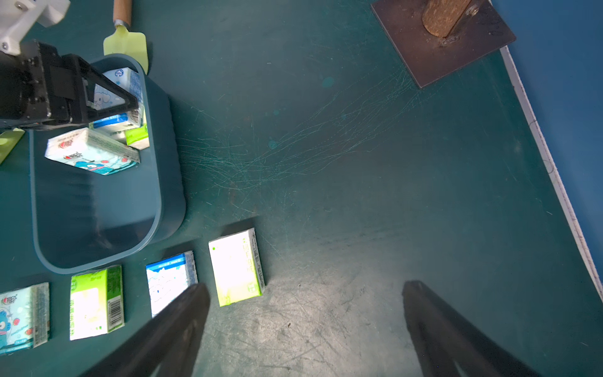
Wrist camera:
how far in front of the tool tip is the green packet @ (97,297), along the approach
I need it in m.
0.114 m
left or right for the green packet @ (97,297)
Left
